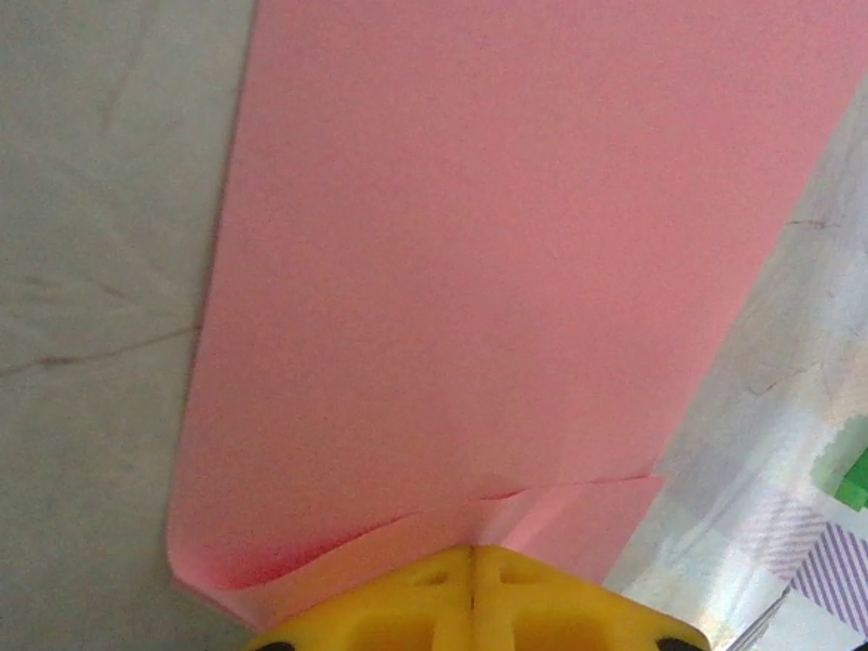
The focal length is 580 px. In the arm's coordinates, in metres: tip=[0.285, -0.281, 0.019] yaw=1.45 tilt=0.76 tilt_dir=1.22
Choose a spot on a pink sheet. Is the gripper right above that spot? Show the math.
Pink sheet: at (505, 214)
Where the gripper would land: (459, 567)
Error right in the picture ≈ 0.007 m
Error up in the picture ≈ 0.058 m
Picture right, in the arm's axes = (cos(yaw), sin(yaw)) = (cos(1.45), sin(1.45)) = (0.121, 0.993)
Picture up, in the arm's axes = (-sin(yaw), cos(yaw)) = (-0.993, 0.121)
Move = error right × picture right + error up × picture up = 0.007 × (0.121, 0.993) + 0.058 × (-0.993, 0.121) = (-0.057, 0.014) m
Target = tip + move = (0.285, -0.281) + (-0.057, 0.014) = (0.228, -0.267) m
Distance to move = √((-0.057)² + 0.014²) = 0.059 m
Lined up (within 0.02 m)? 0.059 ≥ 0.02, so no
